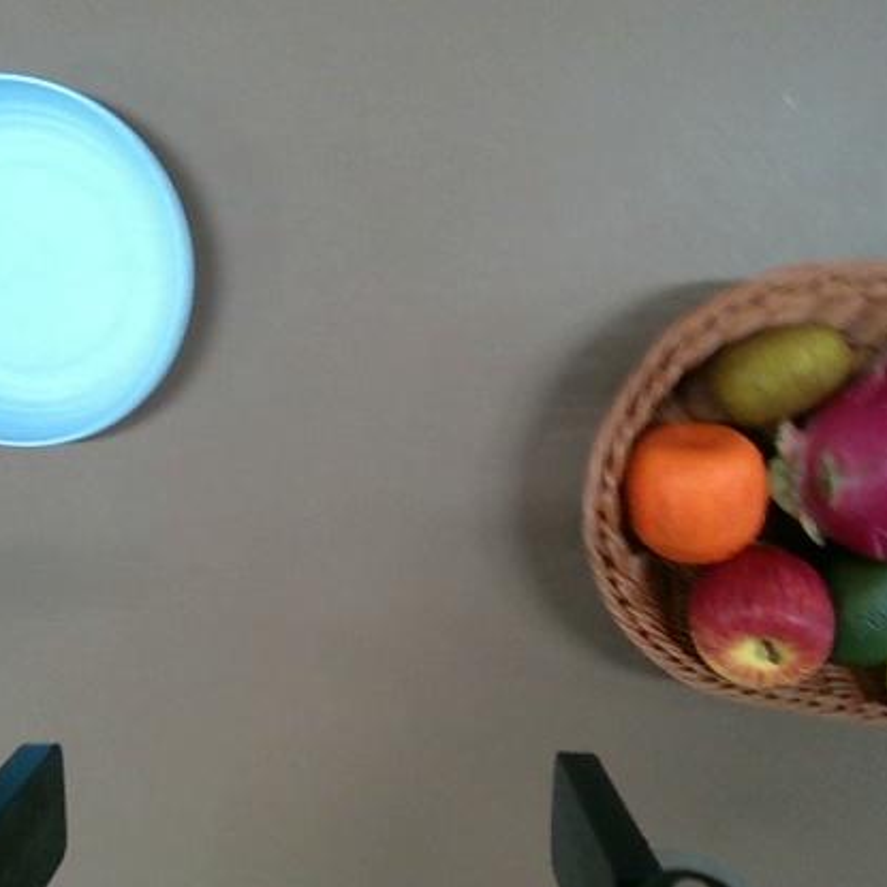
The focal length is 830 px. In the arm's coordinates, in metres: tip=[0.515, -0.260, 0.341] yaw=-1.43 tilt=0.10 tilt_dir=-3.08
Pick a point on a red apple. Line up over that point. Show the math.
Red apple: at (761, 614)
Spot straight below the gripper: (349, 480)
Offset right in the image ≈ 0.209 m
Offset up in the image ≈ -0.055 m
Image right, in the arm's axes = (cos(yaw), sin(yaw)) = (cos(-1.43), sin(-1.43)) = (0.140, -0.990)
Image up, in the arm's axes = (-sin(yaw), cos(yaw)) = (0.990, 0.140)
Move = offset right × image right + offset up × image up = 0.209 × (0.140, -0.990) + (-0.055) × (0.990, 0.140) = (-0.025, -0.215) m
Goal = tip + move = (0.515, -0.260) + (-0.025, -0.215) = (0.490, -0.475) m
Length of the move = √((-0.025)² + (-0.215)²) = 0.216 m
Lined up to begin with (within 0.02 m)? 0.216 ≥ 0.02, so no
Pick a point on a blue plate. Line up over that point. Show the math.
Blue plate: at (9, 259)
Spot straight below the gripper: (349, 480)
Offset right in the image ≈ -0.190 m
Offset up in the image ≈ 0.133 m
Image right, in the arm's axes = (cos(yaw), sin(yaw)) = (cos(-1.43), sin(-1.43)) = (0.140, -0.990)
Image up, in the arm's axes = (-sin(yaw), cos(yaw)) = (0.990, 0.140)
Move = offset right × image right + offset up × image up = -0.190 × (0.140, -0.990) + 0.133 × (0.990, 0.140) = (0.105, 0.207) m
Goal = tip + move = (0.515, -0.260) + (0.105, 0.207) = (0.620, -0.053) m
Length of the move = √(0.105² + 0.207²) = 0.232 m
Lined up to begin with (within 0.02 m)? 0.232 ≥ 0.02, so no
